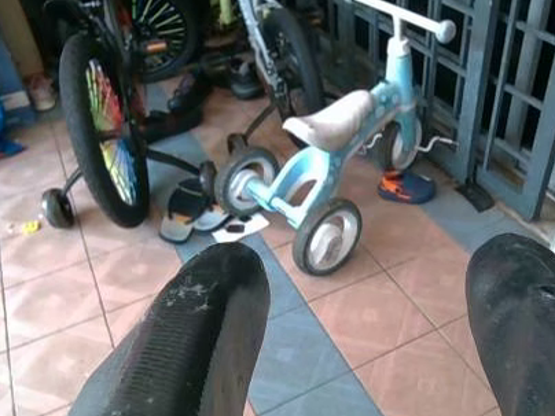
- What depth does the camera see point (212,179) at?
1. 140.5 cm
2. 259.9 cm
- 1
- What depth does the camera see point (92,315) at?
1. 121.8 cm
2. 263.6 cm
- 1
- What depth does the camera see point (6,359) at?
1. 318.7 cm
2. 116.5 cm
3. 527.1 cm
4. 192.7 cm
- 2
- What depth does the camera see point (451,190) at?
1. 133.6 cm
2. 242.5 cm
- 1
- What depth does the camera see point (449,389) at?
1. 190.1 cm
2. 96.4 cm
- 2
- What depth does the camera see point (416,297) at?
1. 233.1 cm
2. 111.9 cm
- 2
